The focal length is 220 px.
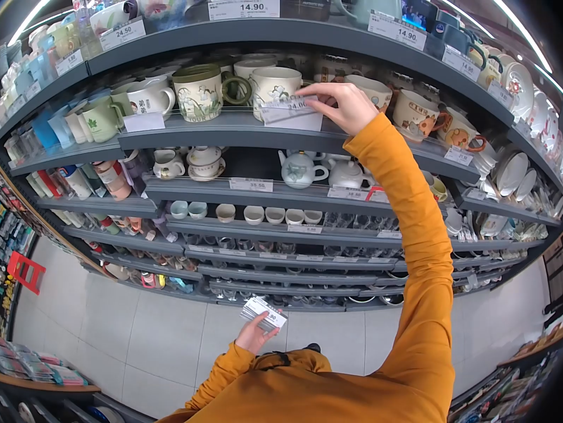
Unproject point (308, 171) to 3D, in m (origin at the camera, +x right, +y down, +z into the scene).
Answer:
(0.062, -0.090, 0.486)

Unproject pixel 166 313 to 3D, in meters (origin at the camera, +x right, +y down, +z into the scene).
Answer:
(-0.839, 0.760, 1.302)

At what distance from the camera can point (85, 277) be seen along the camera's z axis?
1.389m

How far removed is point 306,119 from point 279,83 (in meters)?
0.079

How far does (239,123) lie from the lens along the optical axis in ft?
1.241

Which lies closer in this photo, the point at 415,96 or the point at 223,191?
the point at 415,96

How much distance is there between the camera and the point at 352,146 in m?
0.300

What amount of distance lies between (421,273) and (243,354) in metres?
0.378

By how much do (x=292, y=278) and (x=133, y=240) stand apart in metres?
0.770

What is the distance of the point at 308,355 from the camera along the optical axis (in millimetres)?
564

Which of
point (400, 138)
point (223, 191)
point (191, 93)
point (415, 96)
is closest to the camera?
point (400, 138)

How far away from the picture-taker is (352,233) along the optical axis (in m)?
0.662

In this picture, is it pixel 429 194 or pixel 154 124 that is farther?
pixel 154 124

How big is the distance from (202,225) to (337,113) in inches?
20.50

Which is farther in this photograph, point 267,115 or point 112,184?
point 112,184

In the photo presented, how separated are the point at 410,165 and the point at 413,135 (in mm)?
172

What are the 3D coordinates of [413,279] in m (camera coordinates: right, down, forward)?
(0.224, 0.111, 0.300)

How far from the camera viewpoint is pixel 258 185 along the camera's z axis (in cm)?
49.3

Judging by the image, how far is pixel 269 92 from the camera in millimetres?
321

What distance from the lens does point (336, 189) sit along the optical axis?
0.493 m

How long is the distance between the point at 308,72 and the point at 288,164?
0.315 m

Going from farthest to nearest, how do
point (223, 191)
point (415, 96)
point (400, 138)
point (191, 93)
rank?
point (223, 191) > point (415, 96) > point (191, 93) > point (400, 138)

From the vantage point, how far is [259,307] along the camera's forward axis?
48.1 centimetres
